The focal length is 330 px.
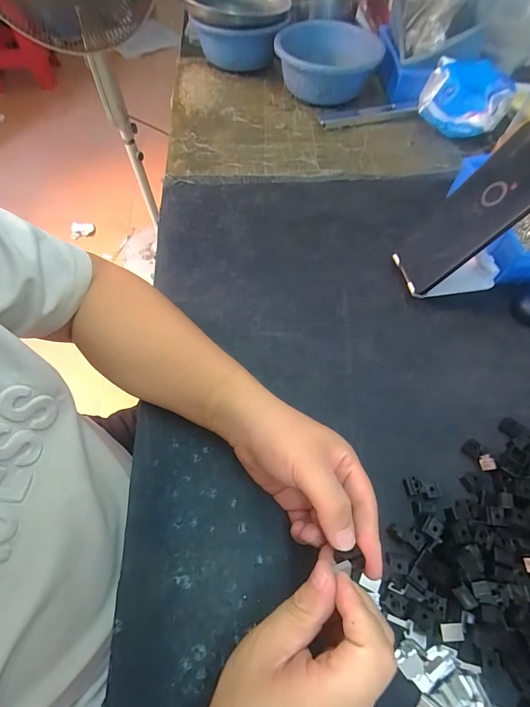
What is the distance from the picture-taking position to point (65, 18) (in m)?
0.817

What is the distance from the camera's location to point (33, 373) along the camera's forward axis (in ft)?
0.828

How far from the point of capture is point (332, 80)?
64.6 centimetres

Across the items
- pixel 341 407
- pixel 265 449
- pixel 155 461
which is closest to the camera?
pixel 265 449

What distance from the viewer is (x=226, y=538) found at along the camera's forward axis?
0.277 metres

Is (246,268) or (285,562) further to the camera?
(246,268)

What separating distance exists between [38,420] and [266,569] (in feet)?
0.748

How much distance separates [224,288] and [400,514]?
32.1 centimetres

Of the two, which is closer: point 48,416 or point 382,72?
point 48,416

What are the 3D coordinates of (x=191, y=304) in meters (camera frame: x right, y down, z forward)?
(-0.092, -0.058, 0.410)

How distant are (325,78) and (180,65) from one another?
348mm

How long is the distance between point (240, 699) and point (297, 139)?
2.435 ft

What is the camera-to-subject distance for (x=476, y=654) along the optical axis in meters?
0.235

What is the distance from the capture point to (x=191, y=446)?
0.318 meters

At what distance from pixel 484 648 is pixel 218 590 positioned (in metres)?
0.207

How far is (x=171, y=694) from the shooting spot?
0.726 ft

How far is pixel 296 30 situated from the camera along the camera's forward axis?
74.5 centimetres

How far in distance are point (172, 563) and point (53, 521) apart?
10.2cm

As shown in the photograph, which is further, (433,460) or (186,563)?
(433,460)

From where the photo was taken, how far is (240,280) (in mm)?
437

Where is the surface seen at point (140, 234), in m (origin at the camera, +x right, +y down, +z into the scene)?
(-0.614, -0.569, 1.635)

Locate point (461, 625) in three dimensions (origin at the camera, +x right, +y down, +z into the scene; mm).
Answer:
(151, 210, 241)

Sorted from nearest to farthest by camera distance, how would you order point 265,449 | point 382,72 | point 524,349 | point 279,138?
1. point 265,449
2. point 524,349
3. point 279,138
4. point 382,72
